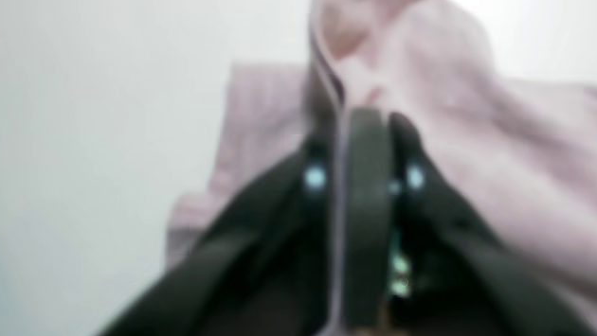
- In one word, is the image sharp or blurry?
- Blurry
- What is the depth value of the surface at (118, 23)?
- That's 17.3cm.
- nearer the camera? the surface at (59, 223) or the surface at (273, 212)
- The surface at (273, 212) sits closer.
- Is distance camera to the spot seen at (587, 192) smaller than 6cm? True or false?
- false
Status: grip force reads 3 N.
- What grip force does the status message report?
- The reported grip force is 3 N.
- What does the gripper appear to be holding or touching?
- The gripper appears to be touching a pale pinkish piece of fabric.
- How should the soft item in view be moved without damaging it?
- It should be lifted gently and kept from snagging or being pulled taut.
